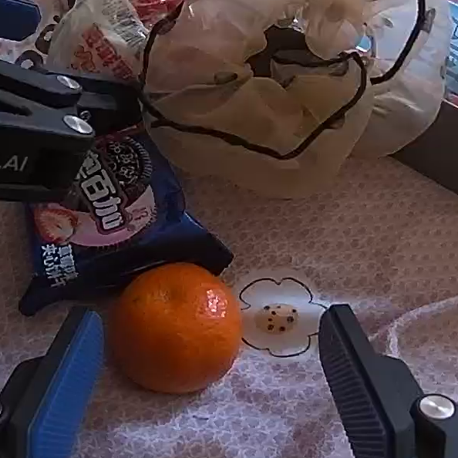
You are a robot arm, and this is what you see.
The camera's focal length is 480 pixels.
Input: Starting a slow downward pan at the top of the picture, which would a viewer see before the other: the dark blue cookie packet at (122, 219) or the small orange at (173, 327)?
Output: The dark blue cookie packet.
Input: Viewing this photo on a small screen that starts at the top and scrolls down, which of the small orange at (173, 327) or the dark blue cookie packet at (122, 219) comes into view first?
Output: The dark blue cookie packet.
